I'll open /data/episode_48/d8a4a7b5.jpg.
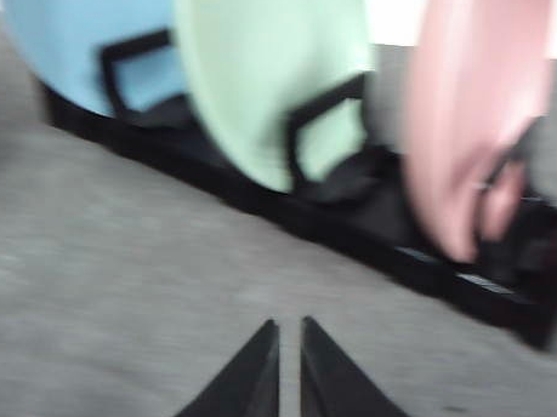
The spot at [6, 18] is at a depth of 36.1 cm.
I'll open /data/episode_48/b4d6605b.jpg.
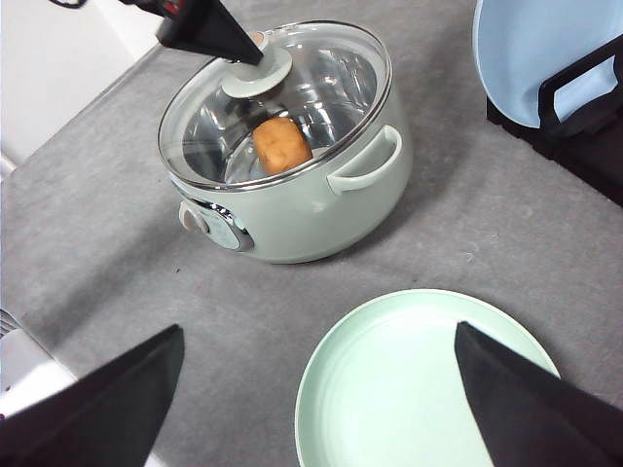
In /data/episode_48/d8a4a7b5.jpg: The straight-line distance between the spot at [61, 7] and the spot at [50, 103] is 7.5 cm.
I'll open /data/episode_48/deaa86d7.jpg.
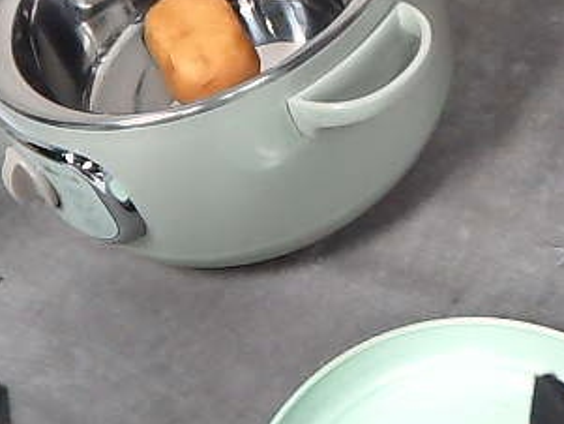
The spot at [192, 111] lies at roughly 35.9 cm from the camera.
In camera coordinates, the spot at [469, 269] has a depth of 42.9 cm.
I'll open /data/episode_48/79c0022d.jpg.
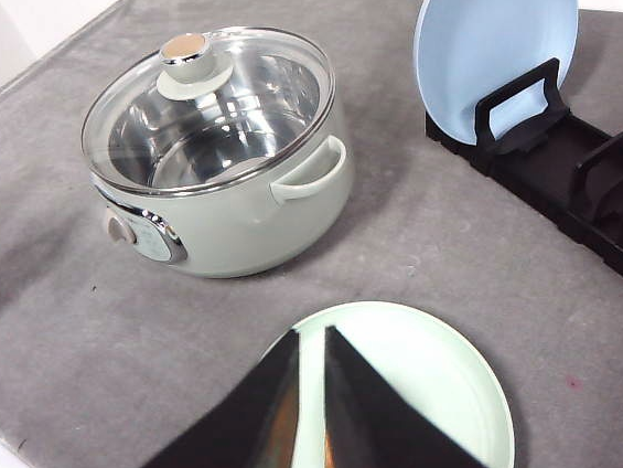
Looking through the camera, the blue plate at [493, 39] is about 50.3 cm away.
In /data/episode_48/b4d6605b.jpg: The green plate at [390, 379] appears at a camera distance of 36.5 cm.
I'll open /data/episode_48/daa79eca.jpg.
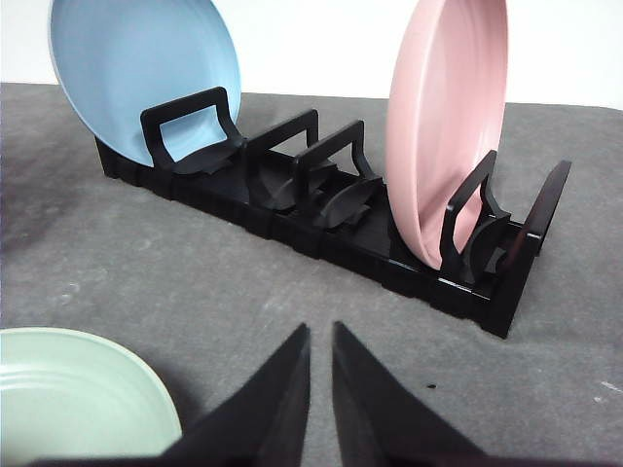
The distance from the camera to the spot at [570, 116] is 64.4 cm.
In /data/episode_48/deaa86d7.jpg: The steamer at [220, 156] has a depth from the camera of 37.6 cm.
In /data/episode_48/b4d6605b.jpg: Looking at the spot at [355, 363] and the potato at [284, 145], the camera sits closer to the spot at [355, 363].
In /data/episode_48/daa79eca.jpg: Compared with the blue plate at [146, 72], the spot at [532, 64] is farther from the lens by 21.3 cm.
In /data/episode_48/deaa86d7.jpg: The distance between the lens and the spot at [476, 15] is 53.1 cm.
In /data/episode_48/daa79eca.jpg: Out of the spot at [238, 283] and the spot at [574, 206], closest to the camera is the spot at [238, 283].
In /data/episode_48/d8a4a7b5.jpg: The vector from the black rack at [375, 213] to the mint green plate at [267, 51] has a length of 13.2 cm.
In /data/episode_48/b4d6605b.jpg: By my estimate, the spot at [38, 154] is 78.6 cm from the camera.
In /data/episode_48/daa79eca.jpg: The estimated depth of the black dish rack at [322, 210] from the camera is 35.4 cm.
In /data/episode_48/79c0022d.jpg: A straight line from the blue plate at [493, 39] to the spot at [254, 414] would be 51.5 cm long.
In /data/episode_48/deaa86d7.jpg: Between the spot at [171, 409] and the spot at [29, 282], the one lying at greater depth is the spot at [29, 282].
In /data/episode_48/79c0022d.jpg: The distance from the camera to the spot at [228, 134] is 56.8 cm.
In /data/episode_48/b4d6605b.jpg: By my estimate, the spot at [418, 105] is 56.2 cm from the camera.
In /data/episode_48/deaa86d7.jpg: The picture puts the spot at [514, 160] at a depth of 46.0 cm.
